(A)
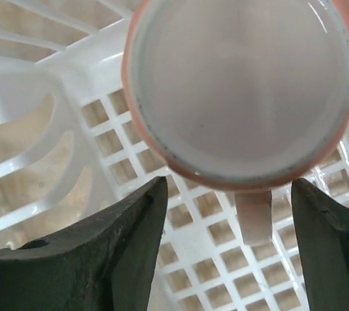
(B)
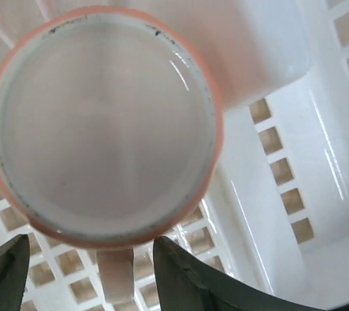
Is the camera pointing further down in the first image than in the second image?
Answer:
Yes.
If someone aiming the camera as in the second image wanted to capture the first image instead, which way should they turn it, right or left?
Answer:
Left.
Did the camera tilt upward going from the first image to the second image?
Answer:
Yes.
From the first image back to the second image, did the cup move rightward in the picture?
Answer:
No.
